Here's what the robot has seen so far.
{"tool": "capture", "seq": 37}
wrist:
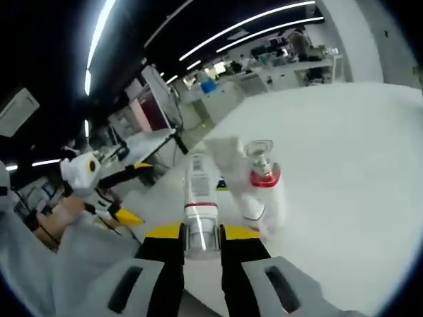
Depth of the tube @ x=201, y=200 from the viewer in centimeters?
about 12.5 cm
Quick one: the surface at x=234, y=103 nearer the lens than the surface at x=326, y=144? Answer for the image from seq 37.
nope
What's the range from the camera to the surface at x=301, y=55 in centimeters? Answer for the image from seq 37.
about 257.8 cm
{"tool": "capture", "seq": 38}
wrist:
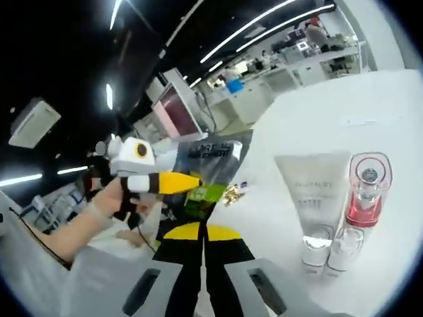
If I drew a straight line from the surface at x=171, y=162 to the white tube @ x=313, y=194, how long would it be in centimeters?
about 50.6 cm
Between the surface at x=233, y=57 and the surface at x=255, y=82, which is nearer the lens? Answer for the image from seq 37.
the surface at x=255, y=82
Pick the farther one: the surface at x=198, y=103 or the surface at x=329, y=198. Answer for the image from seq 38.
the surface at x=198, y=103
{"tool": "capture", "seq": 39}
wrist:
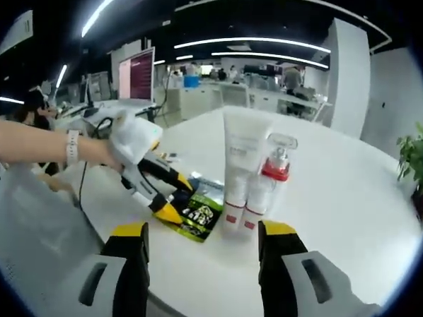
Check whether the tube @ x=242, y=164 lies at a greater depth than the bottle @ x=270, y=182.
yep
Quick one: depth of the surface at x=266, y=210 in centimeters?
about 17.6 cm
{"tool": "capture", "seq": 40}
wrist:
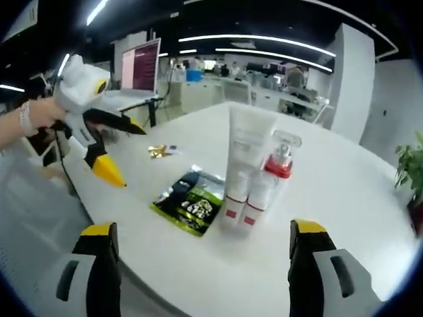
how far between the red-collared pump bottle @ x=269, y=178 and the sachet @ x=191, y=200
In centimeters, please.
about 16.7 cm
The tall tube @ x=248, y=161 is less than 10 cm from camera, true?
nope
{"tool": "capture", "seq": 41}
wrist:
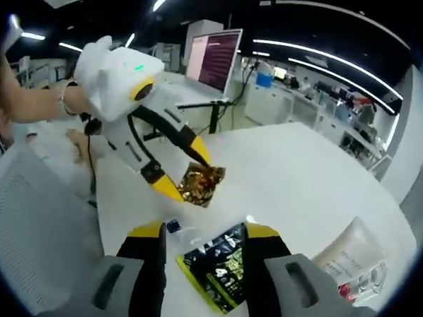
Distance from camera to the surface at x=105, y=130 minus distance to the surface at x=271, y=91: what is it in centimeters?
about -217.3 cm
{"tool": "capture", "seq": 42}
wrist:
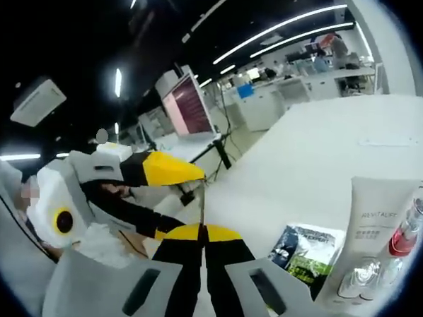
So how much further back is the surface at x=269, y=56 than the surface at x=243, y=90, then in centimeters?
about 96.4 cm
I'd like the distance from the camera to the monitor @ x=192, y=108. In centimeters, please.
about 52.7 cm
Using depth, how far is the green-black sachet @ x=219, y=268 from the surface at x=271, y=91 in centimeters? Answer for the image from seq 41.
about 272.4 cm
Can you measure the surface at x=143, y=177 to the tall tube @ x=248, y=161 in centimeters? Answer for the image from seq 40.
about 25.5 cm
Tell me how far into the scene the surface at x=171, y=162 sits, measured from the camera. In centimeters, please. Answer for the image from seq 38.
about 54.5 cm
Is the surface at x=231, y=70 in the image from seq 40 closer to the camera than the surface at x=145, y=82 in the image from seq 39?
nope
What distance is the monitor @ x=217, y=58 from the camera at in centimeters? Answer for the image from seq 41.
about 43.6 cm
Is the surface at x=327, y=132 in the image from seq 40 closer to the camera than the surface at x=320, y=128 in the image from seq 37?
nope
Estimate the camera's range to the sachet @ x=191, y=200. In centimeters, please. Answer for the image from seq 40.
about 28.2 cm
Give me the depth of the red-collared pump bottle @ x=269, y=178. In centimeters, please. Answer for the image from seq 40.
about 16.7 cm
